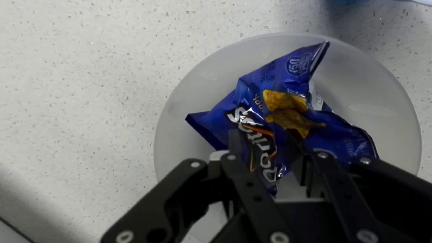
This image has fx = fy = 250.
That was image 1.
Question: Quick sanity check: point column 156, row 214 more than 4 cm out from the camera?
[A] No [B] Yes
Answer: [B] Yes

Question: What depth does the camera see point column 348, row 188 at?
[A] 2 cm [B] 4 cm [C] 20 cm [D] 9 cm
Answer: [D] 9 cm

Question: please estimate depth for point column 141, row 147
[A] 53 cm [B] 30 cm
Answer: [B] 30 cm

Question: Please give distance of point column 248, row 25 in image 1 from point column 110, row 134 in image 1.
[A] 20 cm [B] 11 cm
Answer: [A] 20 cm

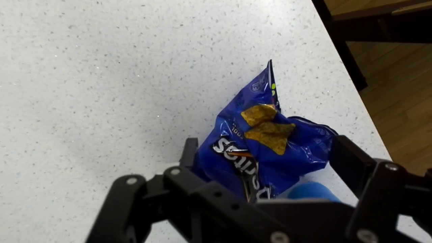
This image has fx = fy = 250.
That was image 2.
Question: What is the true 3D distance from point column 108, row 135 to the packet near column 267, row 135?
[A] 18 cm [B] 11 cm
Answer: [A] 18 cm

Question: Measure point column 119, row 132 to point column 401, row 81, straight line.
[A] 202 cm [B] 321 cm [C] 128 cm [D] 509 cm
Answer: [C] 128 cm

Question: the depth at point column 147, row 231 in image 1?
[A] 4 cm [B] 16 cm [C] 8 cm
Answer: [C] 8 cm

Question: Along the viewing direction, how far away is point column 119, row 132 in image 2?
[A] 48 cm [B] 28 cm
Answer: [B] 28 cm

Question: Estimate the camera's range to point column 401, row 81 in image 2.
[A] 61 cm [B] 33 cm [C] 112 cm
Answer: [C] 112 cm

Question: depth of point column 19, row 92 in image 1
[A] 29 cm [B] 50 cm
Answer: [A] 29 cm

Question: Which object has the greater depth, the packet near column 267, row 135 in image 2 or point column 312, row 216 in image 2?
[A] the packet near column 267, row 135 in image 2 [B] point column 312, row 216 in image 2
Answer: [A] the packet near column 267, row 135 in image 2

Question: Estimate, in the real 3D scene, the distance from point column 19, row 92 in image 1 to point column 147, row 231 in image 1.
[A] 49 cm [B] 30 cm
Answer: [B] 30 cm

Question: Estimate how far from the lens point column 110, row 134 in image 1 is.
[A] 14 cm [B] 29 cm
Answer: [B] 29 cm

